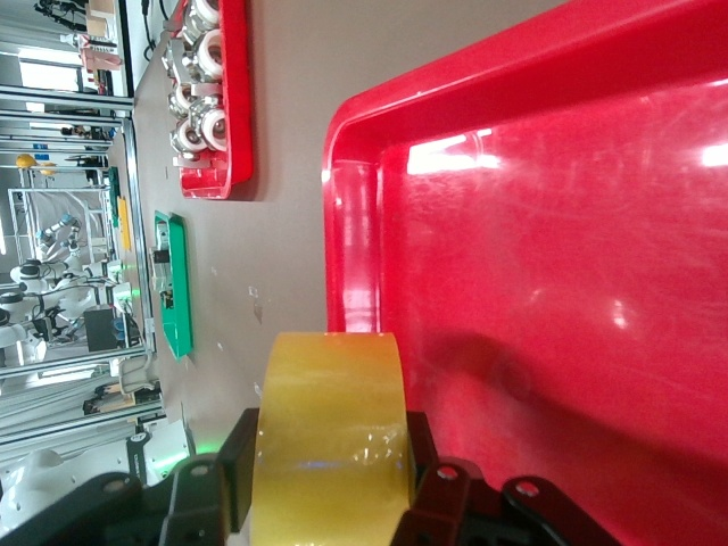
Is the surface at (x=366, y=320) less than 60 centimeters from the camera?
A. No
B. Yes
B
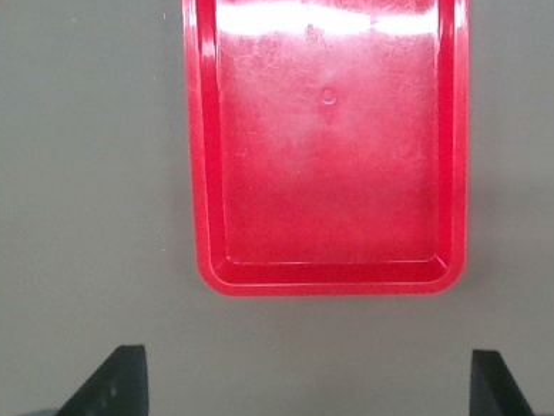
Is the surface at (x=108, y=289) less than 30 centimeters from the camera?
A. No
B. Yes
A
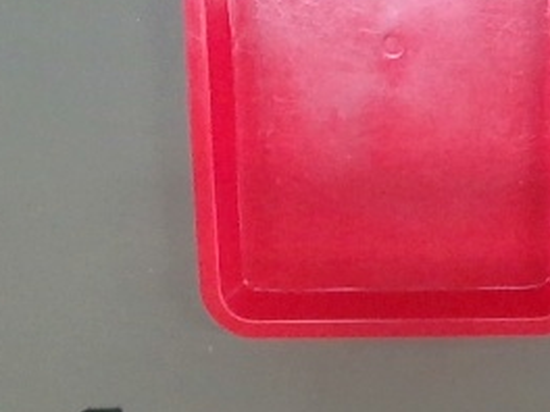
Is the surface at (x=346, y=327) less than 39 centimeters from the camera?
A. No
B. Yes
A
